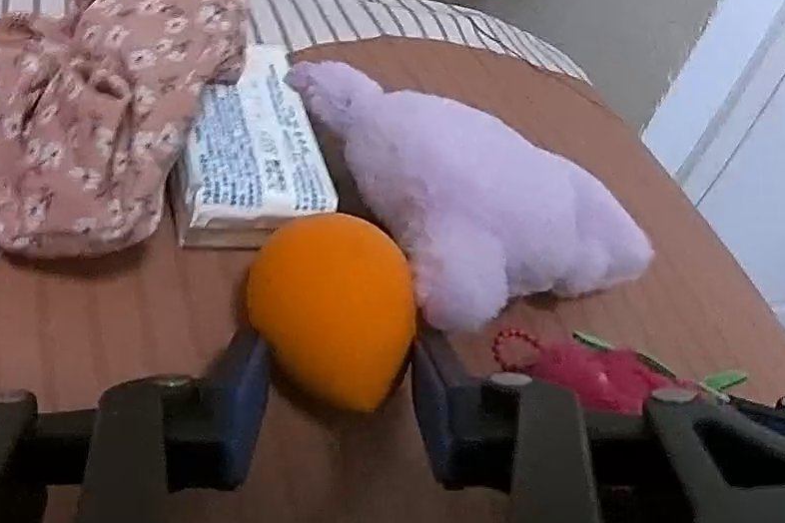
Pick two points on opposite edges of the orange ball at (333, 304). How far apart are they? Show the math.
Actual size ≈ 3.6 cm
Endpoints: (292, 378), (378, 228)
Size in the image = sqrt((378 - 292)^2 + (378 - 228)^2) = 173 px
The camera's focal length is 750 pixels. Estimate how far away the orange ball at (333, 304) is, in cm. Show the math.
Depth = focal length * actual size / size in the image = 750 * 3.6 / 173 = 15.6 cm
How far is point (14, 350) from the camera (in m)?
0.156
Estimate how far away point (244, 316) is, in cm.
18.7
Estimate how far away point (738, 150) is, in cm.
69.8
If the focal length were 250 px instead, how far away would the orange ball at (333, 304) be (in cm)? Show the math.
Depth = focal length * actual size / size in the image = 250 * 3.6 / 173 = 5.2 cm
